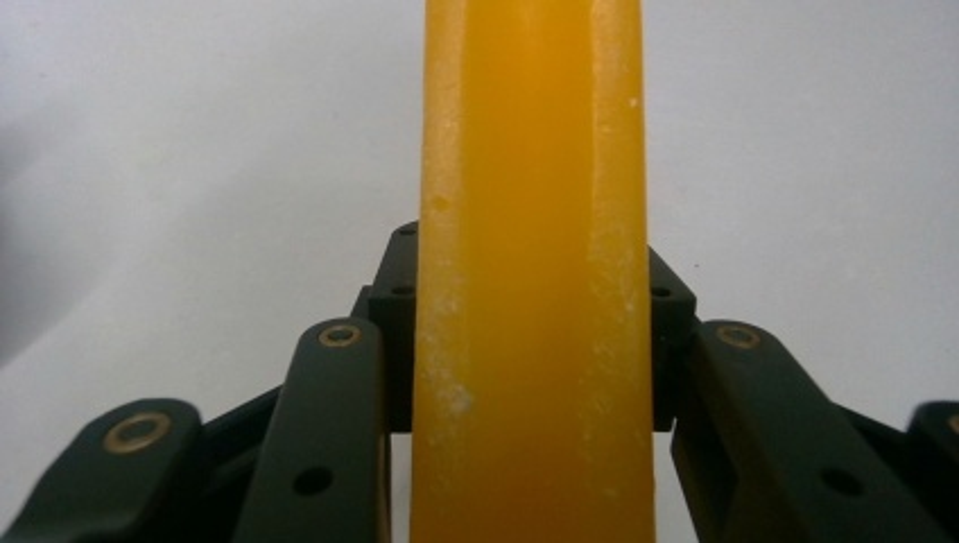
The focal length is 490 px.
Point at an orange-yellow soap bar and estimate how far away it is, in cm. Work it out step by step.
Location: (534, 403)
Edge pixels: (419, 271), (648, 271)
Size in the image = 648 - 419 = 229 px
True size ≈ 3.5 cm
Distance = focal length · true size / size in the image = 490 · 3.5 / 229 = 7.5 cm
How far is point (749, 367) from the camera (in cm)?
6.9
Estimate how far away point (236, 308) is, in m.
0.163
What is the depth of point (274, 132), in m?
0.178
